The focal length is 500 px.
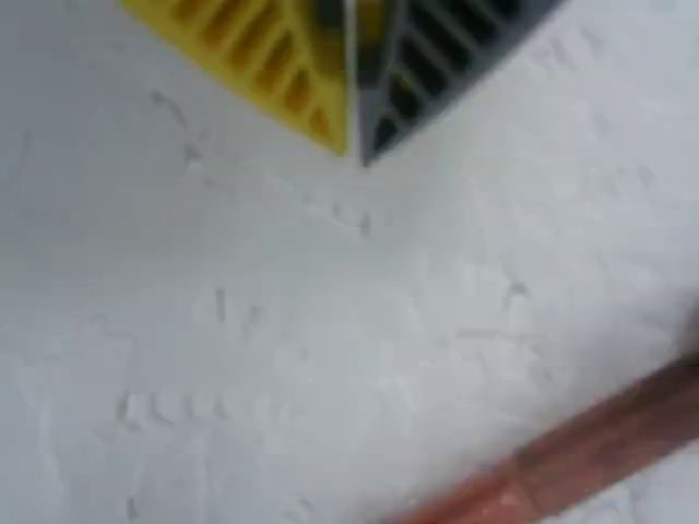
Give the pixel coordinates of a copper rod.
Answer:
(568, 460)

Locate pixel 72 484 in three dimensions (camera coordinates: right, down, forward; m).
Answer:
(-0.079, 0.068, 0.148)

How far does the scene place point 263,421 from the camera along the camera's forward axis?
0.152 meters

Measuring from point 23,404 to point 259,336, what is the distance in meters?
0.075

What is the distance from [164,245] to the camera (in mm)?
163

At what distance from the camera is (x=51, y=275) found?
0.161 metres

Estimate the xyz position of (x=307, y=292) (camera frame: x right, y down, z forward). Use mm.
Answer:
(-10, 12, 159)

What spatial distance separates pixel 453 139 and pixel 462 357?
72 millimetres

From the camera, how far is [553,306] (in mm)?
158

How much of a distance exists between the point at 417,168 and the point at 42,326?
0.131m

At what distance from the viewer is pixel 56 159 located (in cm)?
16.8

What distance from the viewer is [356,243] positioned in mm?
162

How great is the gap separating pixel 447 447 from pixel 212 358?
0.077m

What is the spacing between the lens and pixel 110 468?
149mm

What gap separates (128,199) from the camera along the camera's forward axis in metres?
0.166
